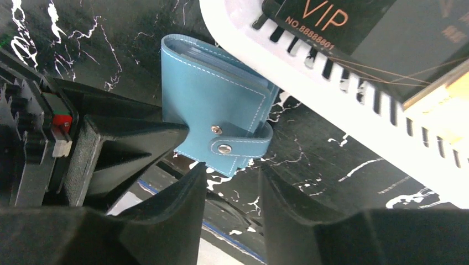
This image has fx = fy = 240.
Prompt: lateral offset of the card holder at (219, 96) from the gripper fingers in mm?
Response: From here, 8 mm to the left.

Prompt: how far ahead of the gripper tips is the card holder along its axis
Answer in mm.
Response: Roughly 37 mm.

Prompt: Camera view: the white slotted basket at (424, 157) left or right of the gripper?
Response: The white slotted basket? right.

